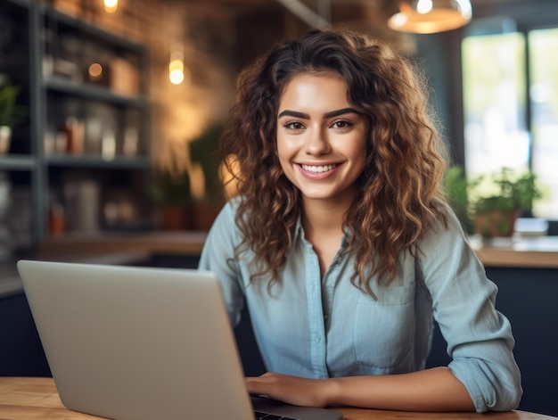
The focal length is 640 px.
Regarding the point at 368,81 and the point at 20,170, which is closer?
the point at 368,81

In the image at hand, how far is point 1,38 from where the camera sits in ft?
9.57

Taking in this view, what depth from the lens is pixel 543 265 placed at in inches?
88.8

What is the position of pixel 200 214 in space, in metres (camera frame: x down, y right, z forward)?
(0.02, -0.44, 3.55)

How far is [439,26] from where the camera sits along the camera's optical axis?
3.14 m

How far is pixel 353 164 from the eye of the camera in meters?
1.42

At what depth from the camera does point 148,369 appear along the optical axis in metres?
0.91

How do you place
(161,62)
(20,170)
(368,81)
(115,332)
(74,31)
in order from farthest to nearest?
(161,62), (74,31), (20,170), (368,81), (115,332)

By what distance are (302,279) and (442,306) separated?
34 cm

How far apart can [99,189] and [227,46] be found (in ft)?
7.04

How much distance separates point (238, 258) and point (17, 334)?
3.33 feet

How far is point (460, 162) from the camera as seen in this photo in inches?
209

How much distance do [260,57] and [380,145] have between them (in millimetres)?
398

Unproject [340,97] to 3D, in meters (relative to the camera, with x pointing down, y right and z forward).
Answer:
(-0.24, 0.13, 1.39)

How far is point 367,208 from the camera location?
144 centimetres

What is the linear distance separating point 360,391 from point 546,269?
1410 mm

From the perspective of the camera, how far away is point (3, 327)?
209cm

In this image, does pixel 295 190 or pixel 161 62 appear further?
pixel 161 62

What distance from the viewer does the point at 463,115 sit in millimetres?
5289

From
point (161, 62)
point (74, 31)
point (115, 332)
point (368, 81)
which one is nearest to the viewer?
point (115, 332)

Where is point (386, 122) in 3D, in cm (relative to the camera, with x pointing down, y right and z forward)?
(-19, 24, 142)

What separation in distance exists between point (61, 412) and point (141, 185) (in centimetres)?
325

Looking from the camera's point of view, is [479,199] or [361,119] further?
[479,199]
